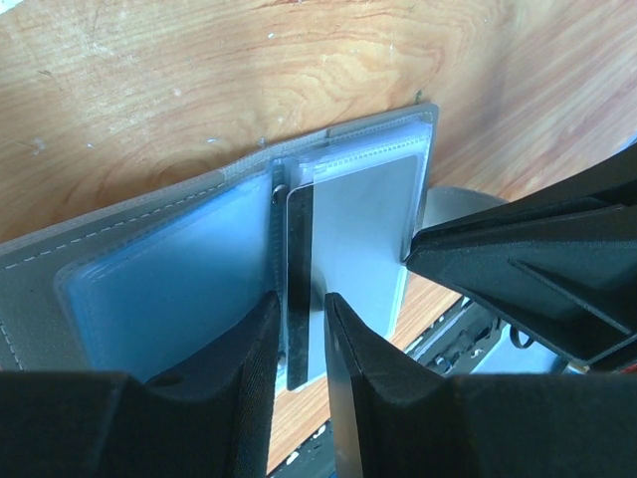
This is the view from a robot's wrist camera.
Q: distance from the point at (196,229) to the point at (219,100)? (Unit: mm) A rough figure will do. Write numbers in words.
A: Thirty-three millimetres.
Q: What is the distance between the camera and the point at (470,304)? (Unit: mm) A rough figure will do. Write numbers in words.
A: Three hundred sixteen millimetres.
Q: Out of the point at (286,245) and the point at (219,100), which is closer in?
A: The point at (219,100).
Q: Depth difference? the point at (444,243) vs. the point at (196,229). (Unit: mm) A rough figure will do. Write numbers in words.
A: Fifty-four millimetres.
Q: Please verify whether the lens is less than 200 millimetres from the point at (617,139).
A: No.
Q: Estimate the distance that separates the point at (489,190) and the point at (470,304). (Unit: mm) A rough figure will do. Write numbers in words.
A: One hundred two millimetres.
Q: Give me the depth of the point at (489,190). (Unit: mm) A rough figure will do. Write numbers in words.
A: Two hundred forty-nine millimetres.
